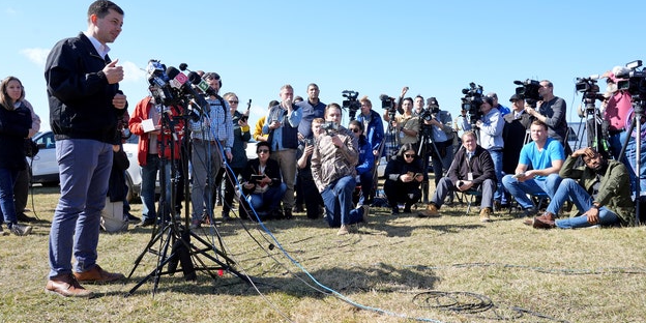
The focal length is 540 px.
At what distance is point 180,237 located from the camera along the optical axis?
361cm

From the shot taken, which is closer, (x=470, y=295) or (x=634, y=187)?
(x=470, y=295)

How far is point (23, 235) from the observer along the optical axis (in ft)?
18.0

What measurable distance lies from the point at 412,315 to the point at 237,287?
1.19m

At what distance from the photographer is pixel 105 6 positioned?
3400mm

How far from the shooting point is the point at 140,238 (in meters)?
5.37

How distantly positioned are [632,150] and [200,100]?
16.4ft

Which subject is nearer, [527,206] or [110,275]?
[110,275]

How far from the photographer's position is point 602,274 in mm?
3644

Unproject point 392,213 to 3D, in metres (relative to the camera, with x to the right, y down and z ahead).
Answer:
(0.92, 0.69, 7.15)

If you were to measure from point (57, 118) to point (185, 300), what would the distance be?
134 cm

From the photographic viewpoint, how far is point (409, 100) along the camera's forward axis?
27.5 feet

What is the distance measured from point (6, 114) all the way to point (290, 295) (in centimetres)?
408

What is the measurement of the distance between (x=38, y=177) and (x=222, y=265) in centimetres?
991

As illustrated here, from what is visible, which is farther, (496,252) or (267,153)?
(267,153)

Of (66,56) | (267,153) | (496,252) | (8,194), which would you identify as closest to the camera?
(66,56)

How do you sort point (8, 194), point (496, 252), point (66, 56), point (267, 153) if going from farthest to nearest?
point (267, 153) → point (8, 194) → point (496, 252) → point (66, 56)

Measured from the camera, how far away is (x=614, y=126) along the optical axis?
6214 mm

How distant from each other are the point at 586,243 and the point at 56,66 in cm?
429

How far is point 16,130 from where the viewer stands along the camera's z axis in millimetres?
5666

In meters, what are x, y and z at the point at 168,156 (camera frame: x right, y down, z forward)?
(-1.59, -0.05, 5.56)

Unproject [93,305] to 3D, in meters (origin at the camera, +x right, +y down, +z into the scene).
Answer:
(-1.32, 0.83, 3.13)

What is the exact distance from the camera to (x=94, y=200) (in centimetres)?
361
